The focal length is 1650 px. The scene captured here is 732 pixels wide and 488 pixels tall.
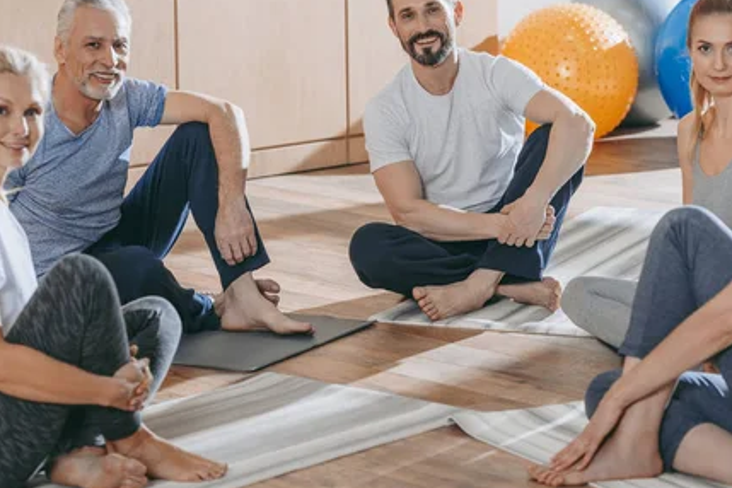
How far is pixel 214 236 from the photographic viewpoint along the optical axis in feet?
12.5

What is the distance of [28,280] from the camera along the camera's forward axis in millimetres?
2733

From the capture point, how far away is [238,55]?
18.8ft

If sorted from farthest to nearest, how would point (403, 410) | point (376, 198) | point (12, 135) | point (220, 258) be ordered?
point (376, 198)
point (220, 258)
point (403, 410)
point (12, 135)

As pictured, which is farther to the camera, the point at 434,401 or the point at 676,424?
the point at 434,401

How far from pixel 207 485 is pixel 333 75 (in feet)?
11.0

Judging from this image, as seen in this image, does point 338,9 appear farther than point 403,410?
Yes

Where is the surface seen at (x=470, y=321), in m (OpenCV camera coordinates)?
(0.25, 0.18, 3.91)

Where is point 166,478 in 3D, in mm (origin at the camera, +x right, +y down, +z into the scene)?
(-343, 403, 2856)

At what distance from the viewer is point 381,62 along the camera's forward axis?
20.2 feet

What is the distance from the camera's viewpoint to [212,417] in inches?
127

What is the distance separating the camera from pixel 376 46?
614cm

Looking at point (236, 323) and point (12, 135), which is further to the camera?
point (236, 323)

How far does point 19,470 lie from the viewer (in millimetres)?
2707

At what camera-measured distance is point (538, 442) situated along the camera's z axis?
302 cm

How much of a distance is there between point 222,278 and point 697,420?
56.1 inches

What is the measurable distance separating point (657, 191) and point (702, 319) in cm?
283

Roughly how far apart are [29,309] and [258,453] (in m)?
0.59

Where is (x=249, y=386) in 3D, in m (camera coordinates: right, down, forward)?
(-0.24, 0.30, 3.44)

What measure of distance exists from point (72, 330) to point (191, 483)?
41 centimetres

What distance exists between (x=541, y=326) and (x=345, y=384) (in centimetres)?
60

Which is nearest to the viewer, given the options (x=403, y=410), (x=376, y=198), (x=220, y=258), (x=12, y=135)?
(x=12, y=135)

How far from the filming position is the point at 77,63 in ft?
11.6
